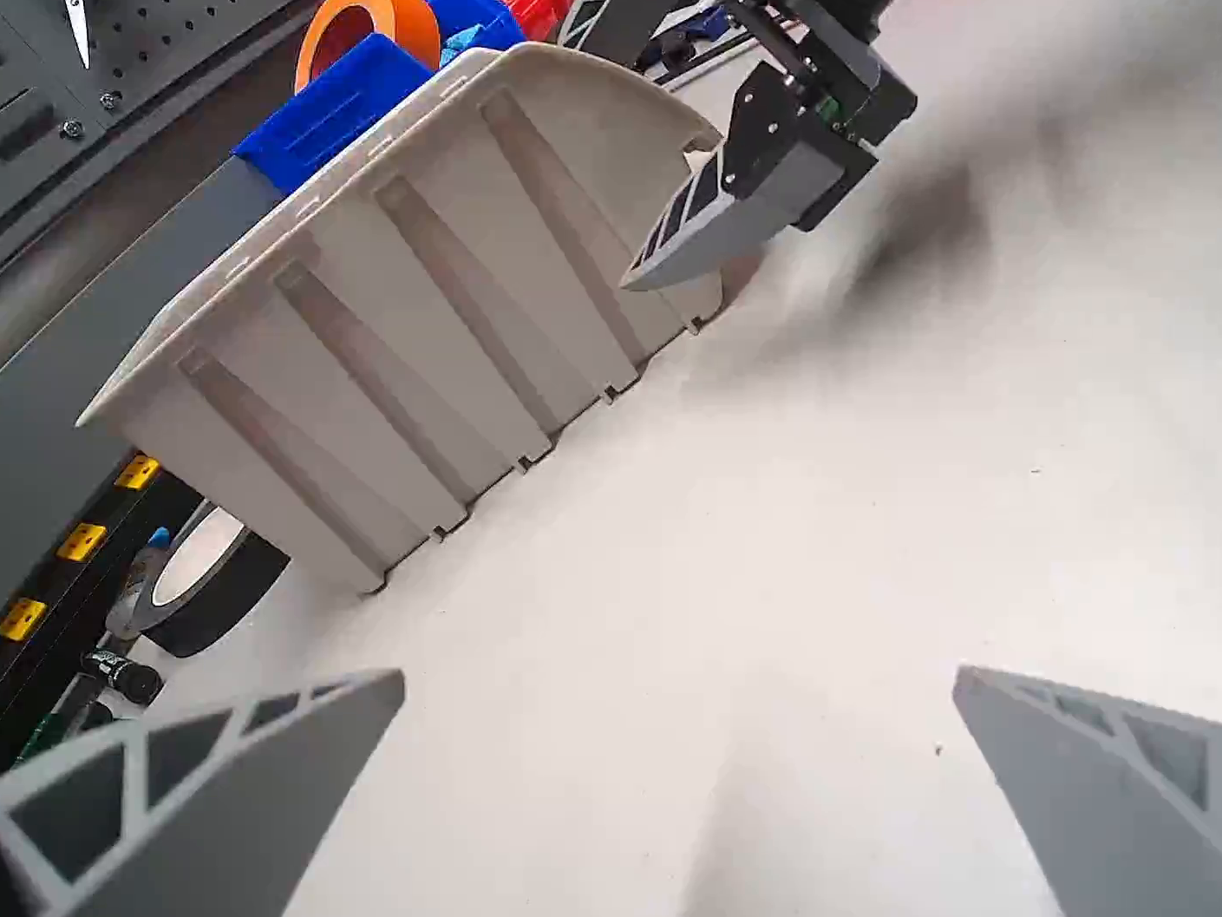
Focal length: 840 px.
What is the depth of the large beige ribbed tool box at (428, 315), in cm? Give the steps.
Actual size ≈ 22.4 cm
Opposite edges: (210, 499), (681, 103)
Size in pixels = √((681 − 210)² + (499 − 103)²) = 615 px
Depth = focal length × actual size ÷ size in pixels = 840 × 22.4 ÷ 615 = 30.6 cm
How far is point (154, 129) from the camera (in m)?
0.538
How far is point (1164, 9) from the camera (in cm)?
30.8
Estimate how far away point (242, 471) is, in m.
0.300
